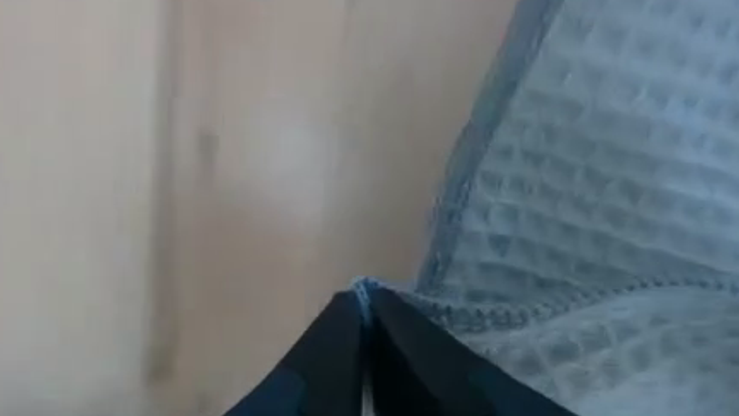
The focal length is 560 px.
need distance the spot at <567, 297> to the spot at <555, 69>
I need it in inches. Leave out the unit. -> 2
Estimate the distance between the camera and the spot at <567, 297>. I need it in inches. Leave out the unit. -> 5
Distance of the spot at <377, 106> from the lens, in inches? Leave out the unit. -> 5
distance camera the spot at <356, 124>
I need it in inches. Leave out the unit. -> 5
Measure the spot at <137, 41> to the spot at <377, 106>, straight line. I need it in inches. Leave out the unit. -> 2
